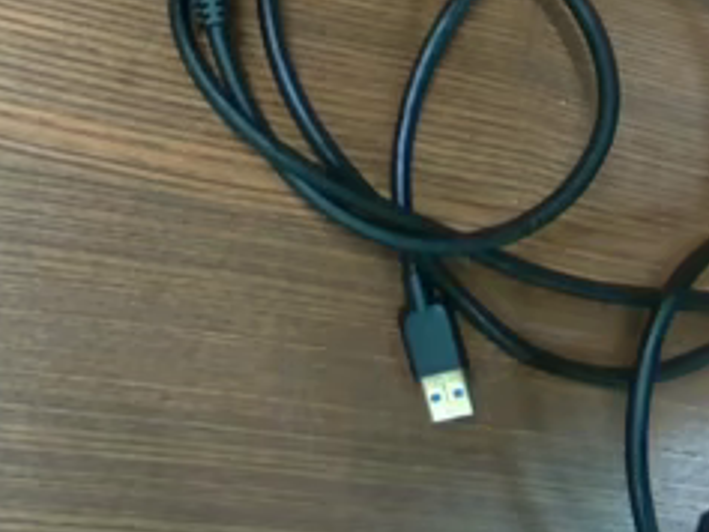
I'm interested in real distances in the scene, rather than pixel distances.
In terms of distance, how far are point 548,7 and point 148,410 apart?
0.161 meters

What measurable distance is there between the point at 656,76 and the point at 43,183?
7.18 inches

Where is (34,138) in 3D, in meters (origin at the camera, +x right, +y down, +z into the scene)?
(-0.081, -0.032, 0.235)

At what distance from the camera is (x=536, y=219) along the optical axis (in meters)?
0.269

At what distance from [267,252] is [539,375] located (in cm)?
8.8

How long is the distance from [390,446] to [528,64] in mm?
115

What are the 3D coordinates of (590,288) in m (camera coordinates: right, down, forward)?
(0.065, 0.006, 0.284)

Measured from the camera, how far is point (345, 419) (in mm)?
266

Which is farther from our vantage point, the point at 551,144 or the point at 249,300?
the point at 551,144

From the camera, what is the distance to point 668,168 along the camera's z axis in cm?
30.1

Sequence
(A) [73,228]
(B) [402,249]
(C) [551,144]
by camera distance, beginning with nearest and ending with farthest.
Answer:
1. (A) [73,228]
2. (B) [402,249]
3. (C) [551,144]

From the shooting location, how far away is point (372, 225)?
0.258 metres

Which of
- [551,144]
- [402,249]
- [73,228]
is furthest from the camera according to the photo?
[551,144]

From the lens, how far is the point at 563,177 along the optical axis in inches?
11.35

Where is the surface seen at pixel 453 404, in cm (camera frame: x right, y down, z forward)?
(2.5, 3.7, 26.8)

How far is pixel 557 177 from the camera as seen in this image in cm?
28.8

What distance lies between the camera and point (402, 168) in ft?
0.873

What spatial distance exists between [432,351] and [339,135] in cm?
6.3

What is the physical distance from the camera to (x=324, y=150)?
0.258 meters

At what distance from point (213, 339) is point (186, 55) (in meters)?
0.074

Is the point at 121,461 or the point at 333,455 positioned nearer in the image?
the point at 121,461

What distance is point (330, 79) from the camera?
0.263 metres
